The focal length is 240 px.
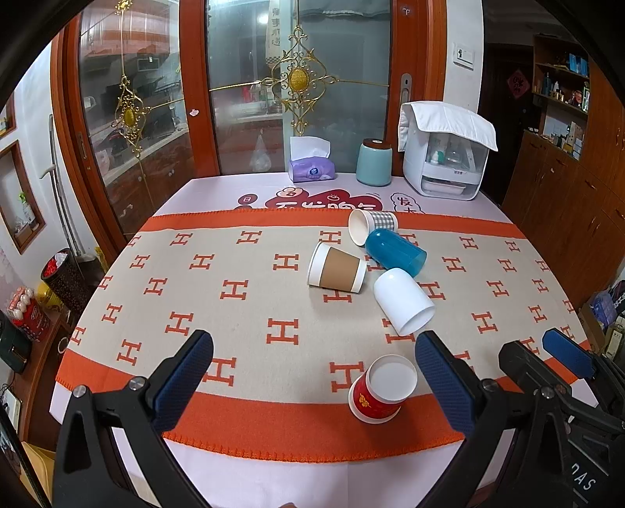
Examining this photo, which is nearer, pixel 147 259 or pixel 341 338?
pixel 341 338

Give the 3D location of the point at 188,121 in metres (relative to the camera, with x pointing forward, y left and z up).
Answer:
(0.639, 0.424, 0.493)

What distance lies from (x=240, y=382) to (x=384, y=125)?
2.731 feet

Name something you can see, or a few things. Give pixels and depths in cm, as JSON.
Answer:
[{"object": "red paper cup", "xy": [381, 391], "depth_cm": 20.3}, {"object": "orange-and-beige cloth", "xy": [234, 250], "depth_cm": 47.2}, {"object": "white cup", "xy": [404, 301], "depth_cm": 31.2}, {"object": "brown sleeved cup", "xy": [338, 270], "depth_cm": 36.1}, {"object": "blue plastic cup", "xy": [397, 252], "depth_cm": 38.9}, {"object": "checked cup", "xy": [371, 225], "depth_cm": 44.1}]

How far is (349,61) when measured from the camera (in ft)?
1.799

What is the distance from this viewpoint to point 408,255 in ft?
1.227

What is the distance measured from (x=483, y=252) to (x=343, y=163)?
55.8 cm

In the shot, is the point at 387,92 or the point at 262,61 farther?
the point at 387,92

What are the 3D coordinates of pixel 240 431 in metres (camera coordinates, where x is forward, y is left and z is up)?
(0.229, 0.085, -0.199)

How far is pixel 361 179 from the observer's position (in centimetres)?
71.1

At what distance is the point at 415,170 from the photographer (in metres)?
0.642

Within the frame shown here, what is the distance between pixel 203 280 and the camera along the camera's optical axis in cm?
41.2

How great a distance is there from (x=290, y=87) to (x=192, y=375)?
806 millimetres

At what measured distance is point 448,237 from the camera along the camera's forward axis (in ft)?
1.674

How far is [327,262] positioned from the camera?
1.185 ft

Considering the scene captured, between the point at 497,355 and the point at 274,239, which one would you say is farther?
the point at 274,239

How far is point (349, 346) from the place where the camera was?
0.320 metres

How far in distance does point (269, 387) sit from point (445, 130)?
0.692 m
